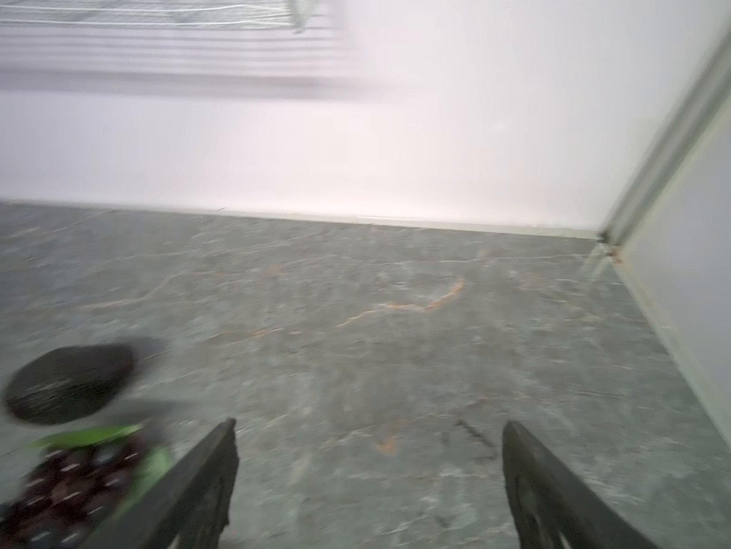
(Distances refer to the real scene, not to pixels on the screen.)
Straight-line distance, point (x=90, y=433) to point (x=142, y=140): 39.6 centimeters.
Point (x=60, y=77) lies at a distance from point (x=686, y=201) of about 85.2 centimeters.
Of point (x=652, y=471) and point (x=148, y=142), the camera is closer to point (x=652, y=471).
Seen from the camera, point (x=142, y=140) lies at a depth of 47.3 centimeters.
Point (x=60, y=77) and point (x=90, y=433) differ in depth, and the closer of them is point (x=90, y=433).
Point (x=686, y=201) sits 38.1 centimeters from the camera.
